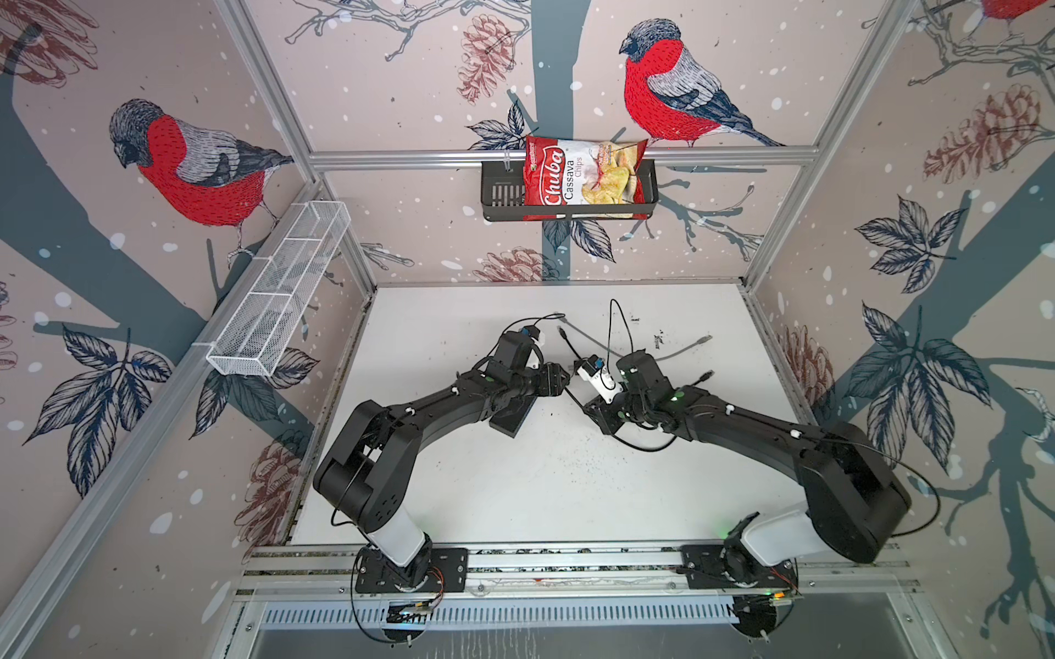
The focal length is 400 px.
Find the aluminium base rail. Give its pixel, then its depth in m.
(634, 569), 0.754 m
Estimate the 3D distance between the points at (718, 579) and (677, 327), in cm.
60.3
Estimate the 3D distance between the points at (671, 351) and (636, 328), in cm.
11.6
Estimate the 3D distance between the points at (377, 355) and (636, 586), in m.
0.808
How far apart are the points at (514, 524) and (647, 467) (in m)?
0.309
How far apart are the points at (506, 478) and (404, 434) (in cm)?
45.3
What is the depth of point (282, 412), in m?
0.874
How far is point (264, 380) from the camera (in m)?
0.827
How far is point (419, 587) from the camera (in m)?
0.717
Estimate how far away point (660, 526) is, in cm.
80.6
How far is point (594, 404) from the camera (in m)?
0.804
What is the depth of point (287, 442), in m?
0.883
